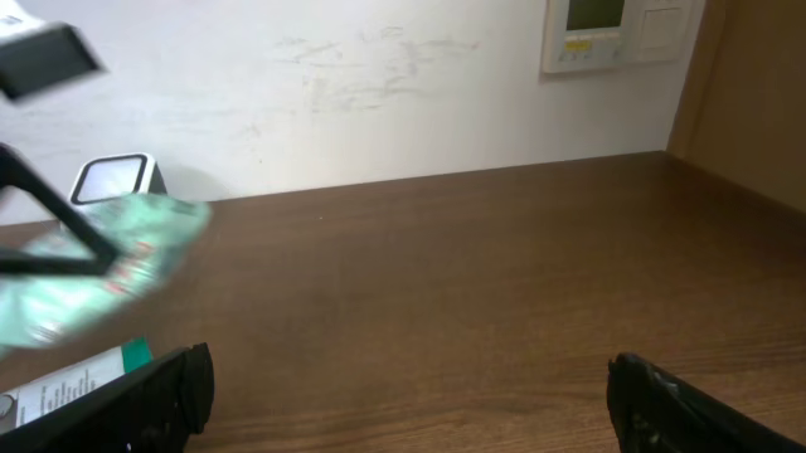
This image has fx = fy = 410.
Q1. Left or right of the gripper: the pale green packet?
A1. The pale green packet lies to the gripper's left.

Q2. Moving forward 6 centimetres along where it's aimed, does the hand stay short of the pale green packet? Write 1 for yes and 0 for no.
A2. 1

